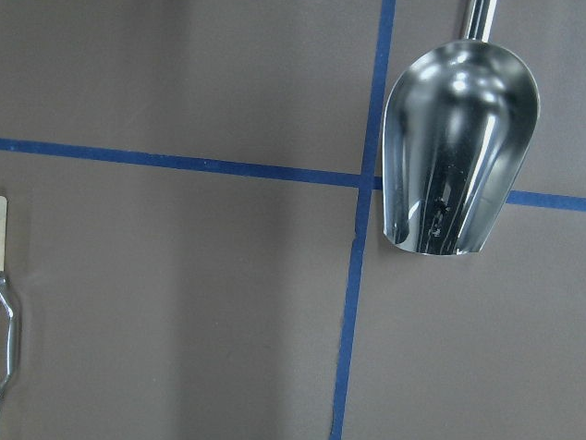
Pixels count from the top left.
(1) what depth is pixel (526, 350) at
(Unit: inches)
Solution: ~12.8 inches.
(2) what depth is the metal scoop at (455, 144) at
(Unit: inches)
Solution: ~11.4 inches.
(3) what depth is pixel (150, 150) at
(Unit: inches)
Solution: ~13.4 inches.
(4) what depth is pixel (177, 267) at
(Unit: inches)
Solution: ~13.6 inches.
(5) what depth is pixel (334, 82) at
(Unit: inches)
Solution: ~12.7 inches.
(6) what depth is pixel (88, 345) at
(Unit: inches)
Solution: ~14.1 inches.
